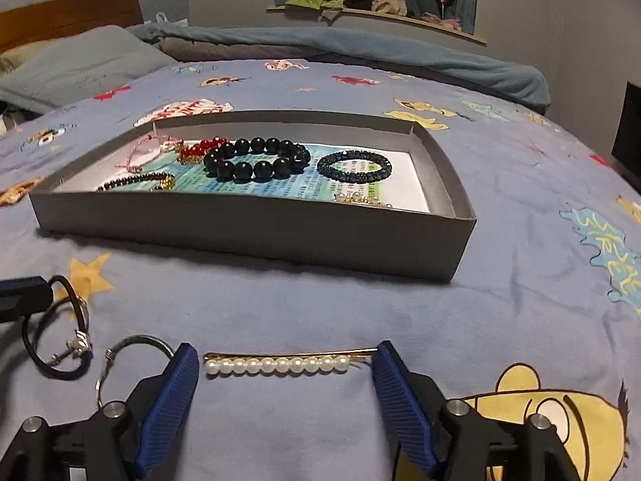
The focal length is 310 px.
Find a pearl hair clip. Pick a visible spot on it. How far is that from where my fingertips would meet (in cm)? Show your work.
Where the fingertips would meet: pixel (284, 356), depth ~ 12.9 cm
Pearl hair clip: pixel (224, 364), depth ~ 11.6 cm
Ahead = object depth - fingertip depth = 11.6 - 12.9 = -1.3 cm
Right of the fingertips ~ -2.4 cm
Down from the fingertips ~ 0.0 cm
Distance = sqrt(ahead**2 + right**2 + down**2) = sqrt((-1.3)**2 + (-2.4)**2 + 0.0**2) = 2.7 cm
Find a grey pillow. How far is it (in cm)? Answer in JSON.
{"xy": [83, 65], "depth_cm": 66.8}
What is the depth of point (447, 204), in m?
0.154
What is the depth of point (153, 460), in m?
0.066
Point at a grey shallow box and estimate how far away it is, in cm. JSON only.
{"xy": [348, 236], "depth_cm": 13.1}
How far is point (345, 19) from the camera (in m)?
1.605
